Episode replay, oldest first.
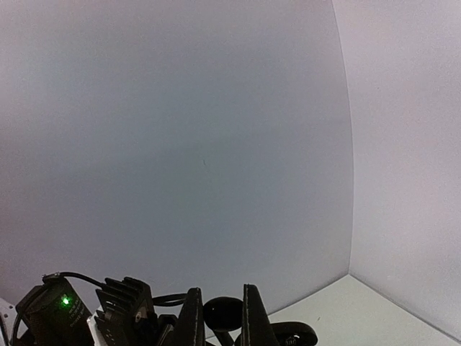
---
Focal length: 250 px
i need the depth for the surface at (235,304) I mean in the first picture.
~3.8 inches

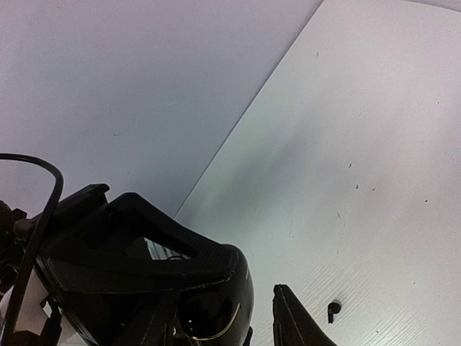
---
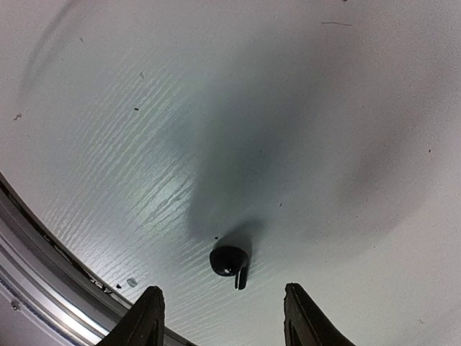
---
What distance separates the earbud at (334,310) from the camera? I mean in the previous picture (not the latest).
~10.8 inches

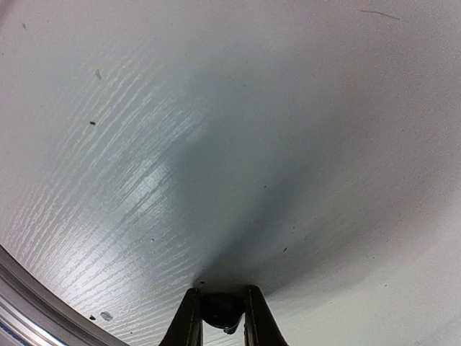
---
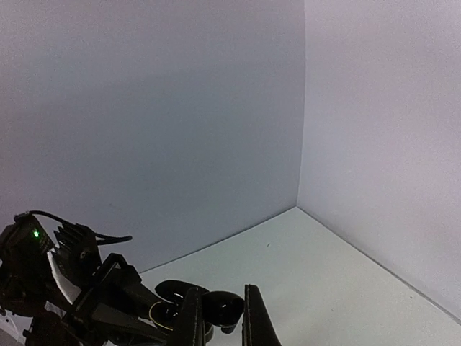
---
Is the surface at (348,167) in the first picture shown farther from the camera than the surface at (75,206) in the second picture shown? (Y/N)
Y

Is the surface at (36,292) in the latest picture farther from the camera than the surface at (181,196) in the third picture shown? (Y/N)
Y

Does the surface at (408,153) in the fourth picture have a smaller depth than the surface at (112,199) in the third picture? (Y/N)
Y

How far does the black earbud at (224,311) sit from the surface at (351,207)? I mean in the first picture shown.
~25.8 inches

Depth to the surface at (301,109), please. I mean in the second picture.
~17.2 inches

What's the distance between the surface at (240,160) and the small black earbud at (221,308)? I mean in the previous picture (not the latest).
~2.4 inches

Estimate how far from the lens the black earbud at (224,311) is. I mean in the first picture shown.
~3.8 inches

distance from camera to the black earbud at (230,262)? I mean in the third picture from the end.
~4.4 inches

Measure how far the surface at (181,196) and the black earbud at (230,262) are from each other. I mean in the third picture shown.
~1.5 inches

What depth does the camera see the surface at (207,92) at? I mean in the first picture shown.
~17.8 inches

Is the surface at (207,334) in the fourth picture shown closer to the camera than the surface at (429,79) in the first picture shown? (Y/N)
Y

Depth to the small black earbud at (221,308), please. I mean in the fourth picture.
~3.5 inches

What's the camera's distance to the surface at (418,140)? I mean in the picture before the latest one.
~2.6 inches

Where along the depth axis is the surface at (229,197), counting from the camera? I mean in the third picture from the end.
~4.3 inches

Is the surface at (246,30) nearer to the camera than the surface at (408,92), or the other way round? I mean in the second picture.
the surface at (408,92)

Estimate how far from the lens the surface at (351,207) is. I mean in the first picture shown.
~25.3 inches

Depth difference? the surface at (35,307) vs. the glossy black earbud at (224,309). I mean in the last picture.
~4.8 inches

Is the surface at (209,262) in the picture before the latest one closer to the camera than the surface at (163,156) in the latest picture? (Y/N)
Y

